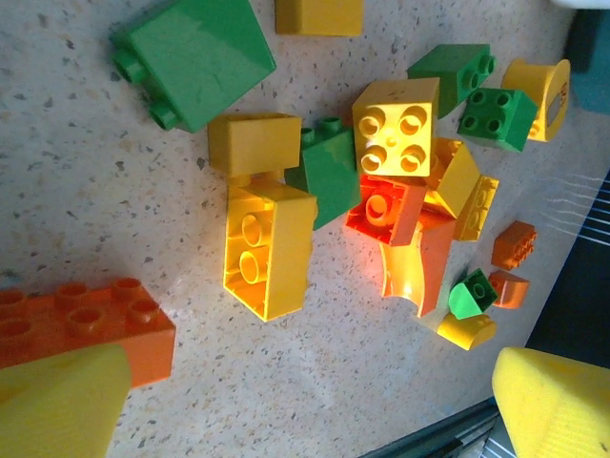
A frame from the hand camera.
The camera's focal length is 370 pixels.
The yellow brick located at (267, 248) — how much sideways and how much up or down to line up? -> 0.6 inches left; 0.1 inches up
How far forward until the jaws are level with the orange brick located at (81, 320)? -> 0.5 inches
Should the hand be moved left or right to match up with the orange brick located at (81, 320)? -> Left
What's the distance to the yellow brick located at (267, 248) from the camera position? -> 5.4 inches
